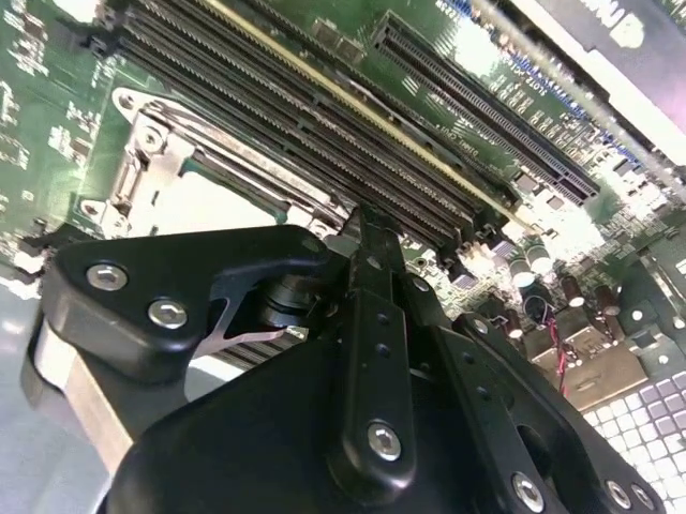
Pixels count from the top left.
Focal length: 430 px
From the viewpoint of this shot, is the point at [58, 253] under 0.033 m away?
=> No.
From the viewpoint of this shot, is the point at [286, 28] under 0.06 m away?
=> No.
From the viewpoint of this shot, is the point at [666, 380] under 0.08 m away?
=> No.
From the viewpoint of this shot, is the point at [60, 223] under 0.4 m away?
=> Yes.
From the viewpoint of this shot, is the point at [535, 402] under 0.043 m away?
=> No.
